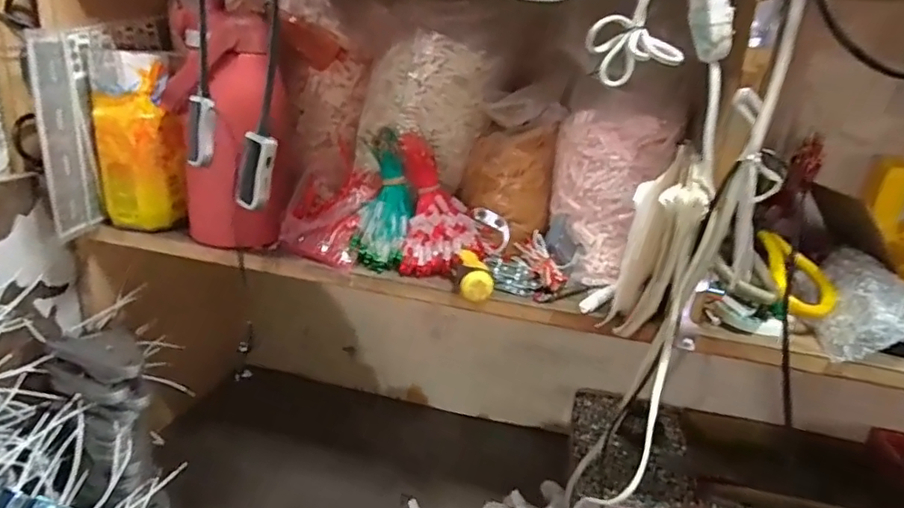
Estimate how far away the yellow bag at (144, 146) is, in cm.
54.5
